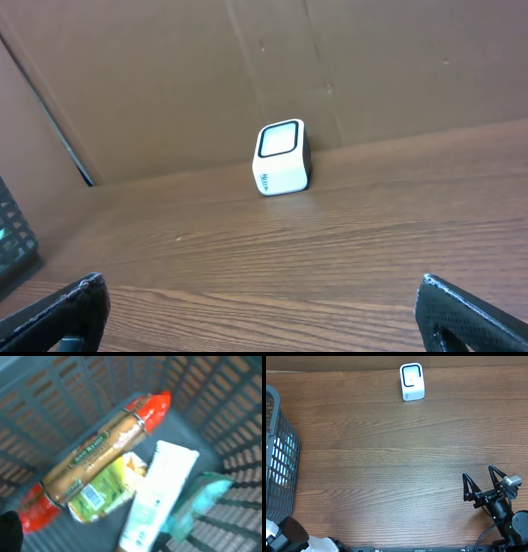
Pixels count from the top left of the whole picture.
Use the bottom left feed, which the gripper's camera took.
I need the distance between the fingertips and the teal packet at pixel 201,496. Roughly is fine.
0.31 m
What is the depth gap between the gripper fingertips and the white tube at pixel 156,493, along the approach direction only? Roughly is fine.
0.25 m
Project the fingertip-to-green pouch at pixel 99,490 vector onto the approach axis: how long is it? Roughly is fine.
0.24 m
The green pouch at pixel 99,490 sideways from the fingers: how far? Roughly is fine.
0.07 m to the left
